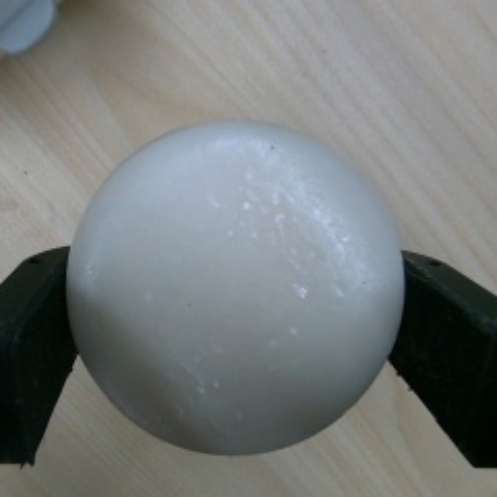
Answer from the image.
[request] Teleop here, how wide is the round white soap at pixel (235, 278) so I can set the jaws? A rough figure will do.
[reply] 6 centimeters
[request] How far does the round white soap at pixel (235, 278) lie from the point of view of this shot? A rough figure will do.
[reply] 7 centimeters
